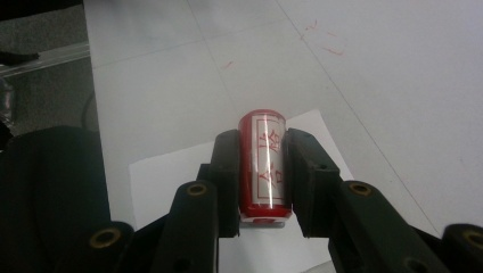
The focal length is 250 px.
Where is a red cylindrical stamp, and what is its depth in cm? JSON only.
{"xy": [263, 209], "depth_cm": 8.5}
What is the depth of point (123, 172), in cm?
17.8
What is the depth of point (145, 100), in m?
0.208
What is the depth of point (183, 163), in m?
0.181
